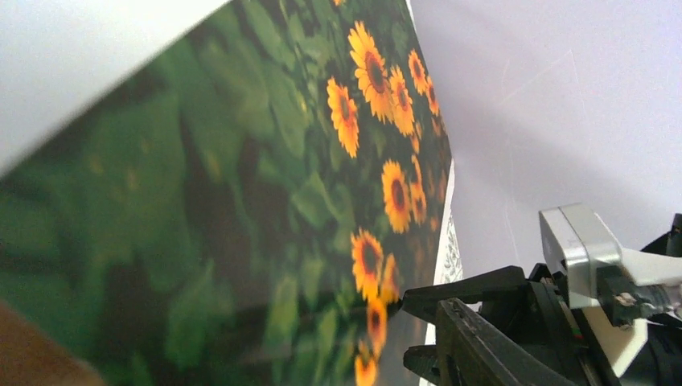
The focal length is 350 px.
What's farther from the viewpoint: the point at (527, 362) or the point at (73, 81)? The point at (73, 81)
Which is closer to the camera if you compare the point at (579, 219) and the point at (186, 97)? The point at (186, 97)
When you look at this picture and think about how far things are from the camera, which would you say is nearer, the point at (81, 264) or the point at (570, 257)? The point at (81, 264)
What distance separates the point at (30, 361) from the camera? 66 mm
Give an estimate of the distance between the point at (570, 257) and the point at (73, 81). 195 mm
